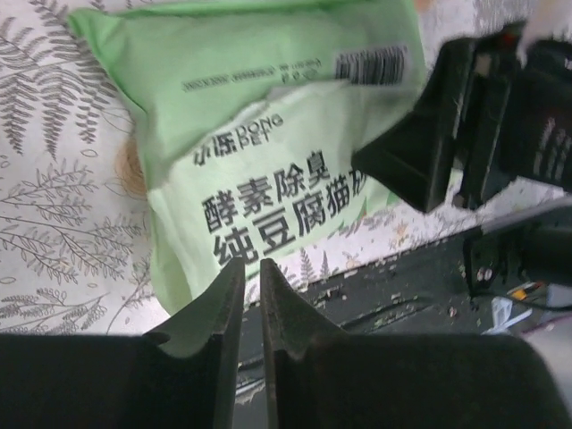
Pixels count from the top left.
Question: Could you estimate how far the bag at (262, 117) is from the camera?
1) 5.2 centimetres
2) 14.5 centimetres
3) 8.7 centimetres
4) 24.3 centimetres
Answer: 4) 24.3 centimetres

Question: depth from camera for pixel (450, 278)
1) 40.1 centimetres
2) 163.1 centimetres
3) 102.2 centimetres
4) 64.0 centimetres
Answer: 1) 40.1 centimetres

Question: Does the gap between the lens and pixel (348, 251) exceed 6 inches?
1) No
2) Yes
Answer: 2) Yes

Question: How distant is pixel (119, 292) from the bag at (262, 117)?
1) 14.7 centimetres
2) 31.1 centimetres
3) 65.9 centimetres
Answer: 1) 14.7 centimetres

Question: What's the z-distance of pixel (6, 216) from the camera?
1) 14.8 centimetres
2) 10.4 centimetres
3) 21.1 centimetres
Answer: 3) 21.1 centimetres

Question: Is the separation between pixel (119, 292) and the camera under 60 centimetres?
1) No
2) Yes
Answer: 2) Yes

